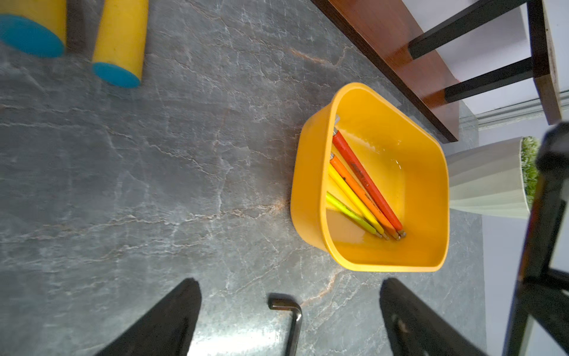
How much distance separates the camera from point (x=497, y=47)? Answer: Roughly 16.6 in.
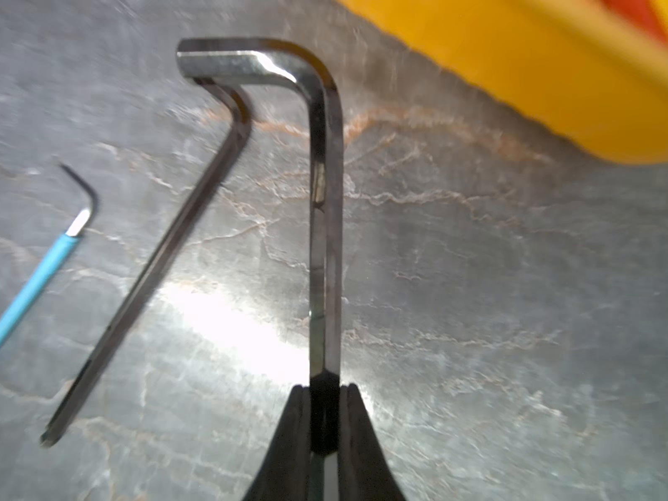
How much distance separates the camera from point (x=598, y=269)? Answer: Roughly 5.8 in.
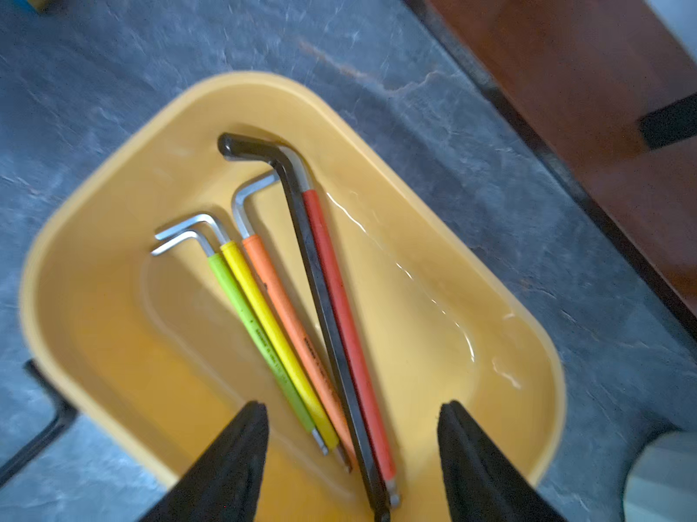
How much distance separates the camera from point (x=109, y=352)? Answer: Roughly 5.6 in.
